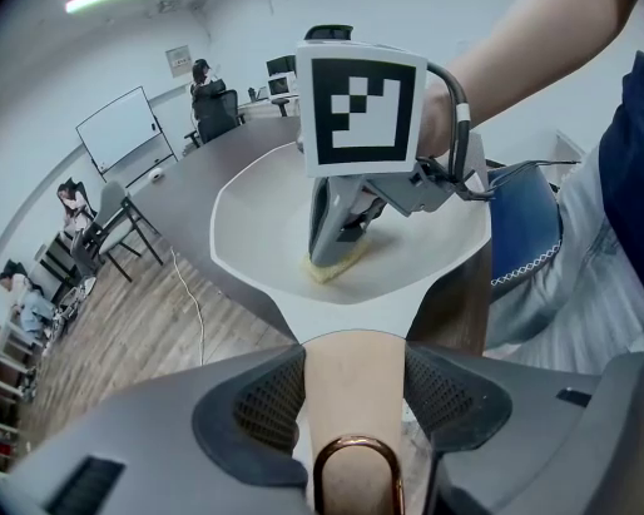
Q1. How much more depth does point 467,268 have than point 337,187? Roughly is fine. Write numbers in words.
A1. seven centimetres

Q2. Say whether the thin yellow sponge located at 333,268 is located less than 8 centimetres from the camera that shot this. (yes/no)
A2. no

Q3. How far is the thin yellow sponge located at 333,268 away from point 391,174? Roughly is fine. Write numbers in words.
A3. thirteen centimetres

